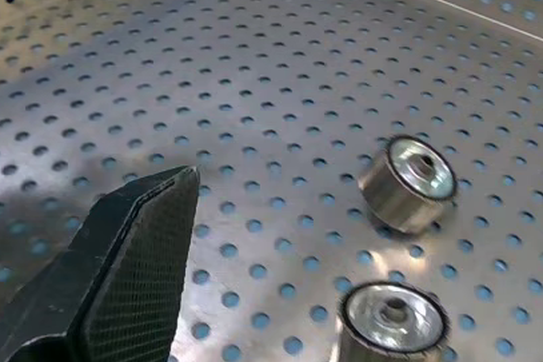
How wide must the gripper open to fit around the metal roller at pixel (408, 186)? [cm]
3.5 cm
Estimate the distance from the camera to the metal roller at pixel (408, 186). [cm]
20.5 cm
